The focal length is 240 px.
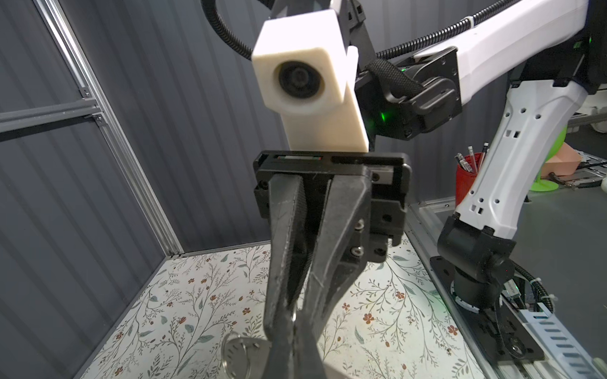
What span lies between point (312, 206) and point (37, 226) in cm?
61.4

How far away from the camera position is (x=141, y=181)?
2.270ft

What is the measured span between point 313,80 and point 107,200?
73.0cm

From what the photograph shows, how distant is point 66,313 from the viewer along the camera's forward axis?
480 millimetres

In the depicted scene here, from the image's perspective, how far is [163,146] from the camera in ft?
2.179

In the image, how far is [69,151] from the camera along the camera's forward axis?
531 mm

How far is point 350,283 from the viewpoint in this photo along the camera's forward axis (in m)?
0.149

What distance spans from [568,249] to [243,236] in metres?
0.761

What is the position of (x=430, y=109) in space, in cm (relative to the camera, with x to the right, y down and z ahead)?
(10.4, -6.2, 20.4)

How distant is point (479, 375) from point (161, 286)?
0.694 meters

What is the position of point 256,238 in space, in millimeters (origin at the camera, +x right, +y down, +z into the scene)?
(-154, 152, 783)

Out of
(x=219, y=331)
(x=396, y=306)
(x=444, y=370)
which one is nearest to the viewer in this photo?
(x=444, y=370)

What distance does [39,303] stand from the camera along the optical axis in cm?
43.9

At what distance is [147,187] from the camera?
708mm

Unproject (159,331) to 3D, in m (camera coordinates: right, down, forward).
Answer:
(-0.314, 0.289, 0.509)

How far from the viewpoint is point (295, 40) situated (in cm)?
9.0

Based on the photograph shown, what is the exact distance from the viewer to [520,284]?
1.436ft

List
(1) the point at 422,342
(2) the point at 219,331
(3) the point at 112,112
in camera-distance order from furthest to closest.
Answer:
(3) the point at 112,112 → (2) the point at 219,331 → (1) the point at 422,342

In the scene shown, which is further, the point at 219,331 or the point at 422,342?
the point at 219,331

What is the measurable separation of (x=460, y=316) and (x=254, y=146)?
55.6 centimetres

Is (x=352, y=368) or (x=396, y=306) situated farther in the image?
(x=396, y=306)

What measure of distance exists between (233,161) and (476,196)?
55.4 cm
